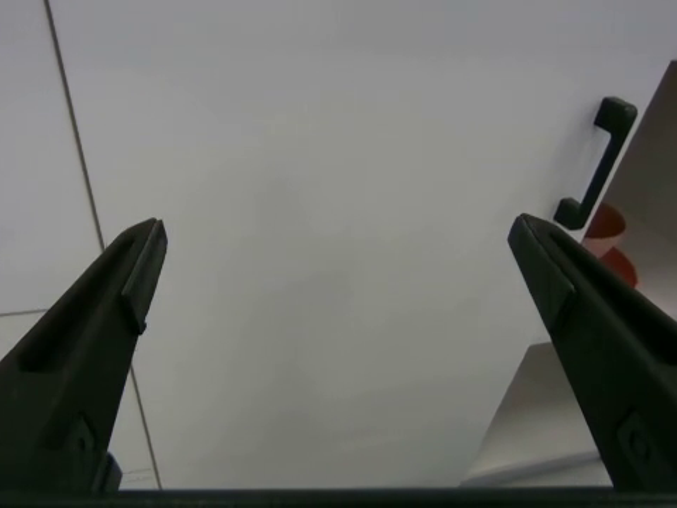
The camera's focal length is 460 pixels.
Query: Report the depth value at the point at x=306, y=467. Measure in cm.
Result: 48.4 cm
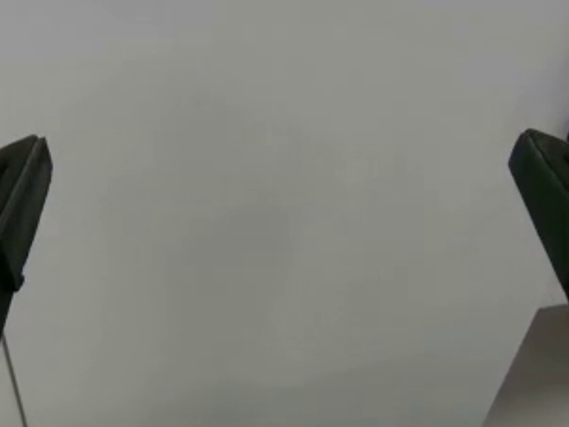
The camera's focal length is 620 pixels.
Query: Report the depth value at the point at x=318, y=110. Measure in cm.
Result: 30.8 cm
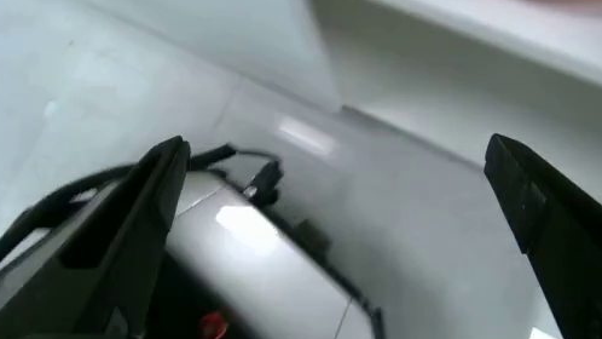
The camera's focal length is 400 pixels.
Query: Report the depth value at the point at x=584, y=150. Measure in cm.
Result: 40.9 cm
